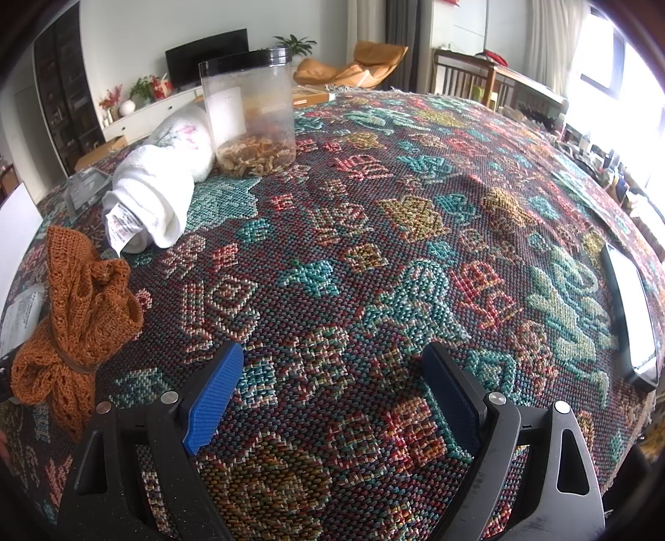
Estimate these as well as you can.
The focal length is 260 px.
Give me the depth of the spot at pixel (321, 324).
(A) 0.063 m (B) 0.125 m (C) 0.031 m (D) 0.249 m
(B)
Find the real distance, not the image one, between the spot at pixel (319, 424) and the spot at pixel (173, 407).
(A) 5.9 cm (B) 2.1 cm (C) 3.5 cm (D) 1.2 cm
(A)
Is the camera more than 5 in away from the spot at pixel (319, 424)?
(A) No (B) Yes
(A)
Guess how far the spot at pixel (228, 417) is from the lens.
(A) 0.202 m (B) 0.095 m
(B)
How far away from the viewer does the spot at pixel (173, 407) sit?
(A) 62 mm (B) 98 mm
(A)
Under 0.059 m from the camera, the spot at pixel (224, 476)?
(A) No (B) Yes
(A)
